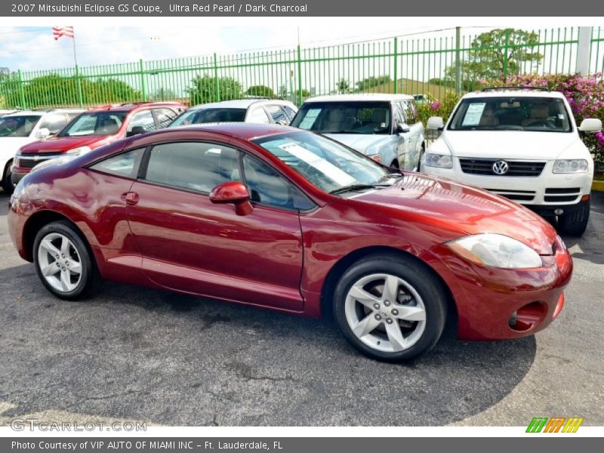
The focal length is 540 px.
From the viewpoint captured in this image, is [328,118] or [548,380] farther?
[328,118]

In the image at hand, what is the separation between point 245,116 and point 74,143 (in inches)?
119

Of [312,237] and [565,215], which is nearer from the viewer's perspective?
[312,237]

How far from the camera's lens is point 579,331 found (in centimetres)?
380

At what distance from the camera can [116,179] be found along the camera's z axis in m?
4.15

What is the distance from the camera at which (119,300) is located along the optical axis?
14.8ft

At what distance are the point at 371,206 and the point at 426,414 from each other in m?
1.26

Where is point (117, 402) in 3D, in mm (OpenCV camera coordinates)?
(-1029, 982, 2988)

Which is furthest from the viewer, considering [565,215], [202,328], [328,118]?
[328,118]

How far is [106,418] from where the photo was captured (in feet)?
9.35

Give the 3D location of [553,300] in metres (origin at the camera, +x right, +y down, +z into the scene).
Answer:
(1.51, 0.44, 3.21)

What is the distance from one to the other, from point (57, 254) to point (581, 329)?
13.4 feet

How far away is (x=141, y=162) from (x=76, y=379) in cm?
165

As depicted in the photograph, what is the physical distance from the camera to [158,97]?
18.7 meters

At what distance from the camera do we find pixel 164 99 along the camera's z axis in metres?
18.6

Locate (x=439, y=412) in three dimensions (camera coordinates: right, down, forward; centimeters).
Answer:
(73, 99, 286)

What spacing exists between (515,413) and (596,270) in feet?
9.46

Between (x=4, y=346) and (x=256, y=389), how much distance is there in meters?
1.92

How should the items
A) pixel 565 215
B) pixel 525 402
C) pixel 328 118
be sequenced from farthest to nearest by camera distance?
pixel 328 118
pixel 565 215
pixel 525 402

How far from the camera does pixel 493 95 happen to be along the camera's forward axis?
7.52 m

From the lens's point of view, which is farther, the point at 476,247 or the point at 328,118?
the point at 328,118

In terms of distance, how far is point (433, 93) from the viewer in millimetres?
14266

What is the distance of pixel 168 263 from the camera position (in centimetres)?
397
